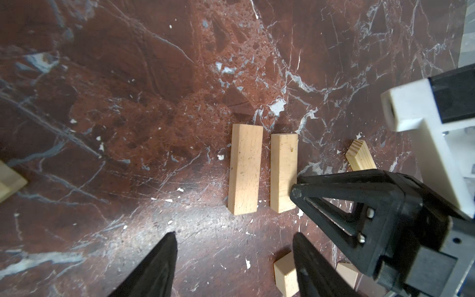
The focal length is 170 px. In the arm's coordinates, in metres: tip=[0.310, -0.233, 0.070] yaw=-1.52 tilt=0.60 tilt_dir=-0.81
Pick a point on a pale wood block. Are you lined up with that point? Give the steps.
Pale wood block: at (358, 157)
Spot straight below the gripper: (203, 204)
Error right in the image ≈ 0.213 m
Error up in the image ≈ 0.026 m
Image right, in the arm's axes = (cos(yaw), sin(yaw)) = (cos(-1.52), sin(-1.52)) = (0.051, -0.999)
Image up, in the arm's axes = (-sin(yaw), cos(yaw)) = (0.999, 0.051)
Move = error right · image right + error up · image up = 0.213 · (0.051, -0.999) + 0.026 · (0.999, 0.051) = (0.037, -0.211) m
Goal = tip + move = (0.310, -0.233) + (0.037, -0.211) = (0.347, -0.444) m
Length of the move = √(0.037² + (-0.211)²) = 0.214 m
Lined up (within 0.02 m)? 0.214 ≥ 0.02, so no
